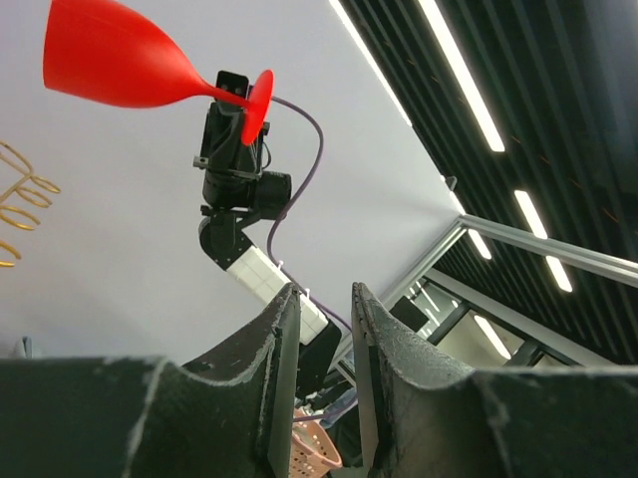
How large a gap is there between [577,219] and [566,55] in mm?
1264

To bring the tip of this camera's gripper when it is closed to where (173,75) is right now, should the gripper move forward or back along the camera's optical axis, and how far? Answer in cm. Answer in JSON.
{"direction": "forward", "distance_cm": 16.3}

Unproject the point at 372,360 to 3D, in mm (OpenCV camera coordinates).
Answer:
(10, 24, 77)

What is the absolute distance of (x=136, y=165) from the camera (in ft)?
2.442

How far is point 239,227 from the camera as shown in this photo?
1.768ft

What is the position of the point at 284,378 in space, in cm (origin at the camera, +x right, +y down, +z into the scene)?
(-0.9, 3.1, 8.6)

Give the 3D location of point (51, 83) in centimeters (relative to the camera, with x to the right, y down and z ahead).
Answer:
(-20.2, -11.6, 28.6)

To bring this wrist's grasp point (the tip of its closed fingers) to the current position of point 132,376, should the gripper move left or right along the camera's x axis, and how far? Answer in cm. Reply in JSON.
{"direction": "left", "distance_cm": 1.7}

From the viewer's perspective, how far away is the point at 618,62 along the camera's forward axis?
165.8 cm

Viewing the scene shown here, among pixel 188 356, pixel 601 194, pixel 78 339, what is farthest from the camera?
pixel 601 194

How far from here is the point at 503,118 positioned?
2.587 metres

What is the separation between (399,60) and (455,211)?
2.177 metres

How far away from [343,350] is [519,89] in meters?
1.930

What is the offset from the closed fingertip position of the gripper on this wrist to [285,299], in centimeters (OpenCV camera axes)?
(-1.3, -0.1, -2.8)

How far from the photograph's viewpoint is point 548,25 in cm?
183.2

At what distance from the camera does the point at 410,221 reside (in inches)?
40.95

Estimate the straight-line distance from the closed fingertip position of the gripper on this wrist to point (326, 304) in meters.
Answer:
0.865

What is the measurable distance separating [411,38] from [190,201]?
2380 mm

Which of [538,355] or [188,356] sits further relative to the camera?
[538,355]

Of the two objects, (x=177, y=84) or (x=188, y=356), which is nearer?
(x=177, y=84)

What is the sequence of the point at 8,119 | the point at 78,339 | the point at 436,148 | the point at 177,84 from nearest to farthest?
the point at 177,84 → the point at 8,119 → the point at 78,339 → the point at 436,148

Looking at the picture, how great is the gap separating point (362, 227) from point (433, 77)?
7.217 ft

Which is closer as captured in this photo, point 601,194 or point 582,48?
point 582,48

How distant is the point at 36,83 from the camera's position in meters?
0.652

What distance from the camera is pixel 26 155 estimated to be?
0.672m

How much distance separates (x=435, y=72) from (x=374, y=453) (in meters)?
2.924

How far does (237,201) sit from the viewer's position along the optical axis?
55.4 cm
